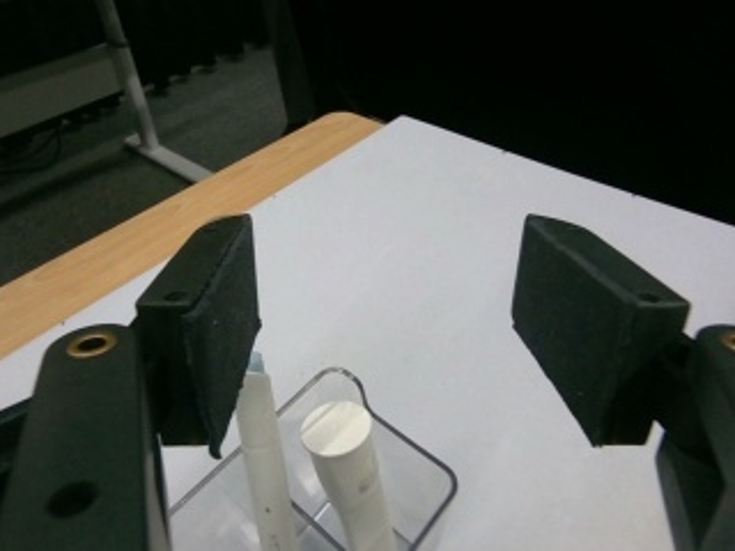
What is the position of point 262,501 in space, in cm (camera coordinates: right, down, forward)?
(-3.7, 8.0, 17.4)

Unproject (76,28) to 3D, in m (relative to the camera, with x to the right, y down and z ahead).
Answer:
(-0.966, -0.822, 1.602)

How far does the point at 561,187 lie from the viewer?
454 millimetres

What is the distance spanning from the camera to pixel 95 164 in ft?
5.507

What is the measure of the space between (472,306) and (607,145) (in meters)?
0.454

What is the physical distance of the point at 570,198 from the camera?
0.440m

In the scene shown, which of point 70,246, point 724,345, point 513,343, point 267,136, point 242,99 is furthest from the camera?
point 242,99

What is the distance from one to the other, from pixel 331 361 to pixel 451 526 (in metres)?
0.121

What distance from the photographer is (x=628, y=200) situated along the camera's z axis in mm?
437

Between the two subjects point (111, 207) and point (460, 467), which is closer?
point (460, 467)

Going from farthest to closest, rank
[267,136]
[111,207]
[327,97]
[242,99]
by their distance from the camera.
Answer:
1. [242,99]
2. [267,136]
3. [111,207]
4. [327,97]

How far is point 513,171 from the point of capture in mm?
474

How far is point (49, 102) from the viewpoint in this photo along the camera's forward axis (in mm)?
1430

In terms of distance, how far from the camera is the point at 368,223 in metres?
0.422

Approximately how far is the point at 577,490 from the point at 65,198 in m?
1.682

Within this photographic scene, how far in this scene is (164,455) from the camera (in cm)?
27.2

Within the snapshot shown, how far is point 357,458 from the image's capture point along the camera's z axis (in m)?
0.181

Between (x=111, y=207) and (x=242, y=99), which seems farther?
(x=242, y=99)

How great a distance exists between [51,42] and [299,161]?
5.081 ft

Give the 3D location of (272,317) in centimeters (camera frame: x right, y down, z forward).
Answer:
(-6.8, 3.0, 35.1)

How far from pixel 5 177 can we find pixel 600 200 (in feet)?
6.124

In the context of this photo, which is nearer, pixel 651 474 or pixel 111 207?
pixel 651 474

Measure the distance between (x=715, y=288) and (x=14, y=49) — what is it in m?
1.902
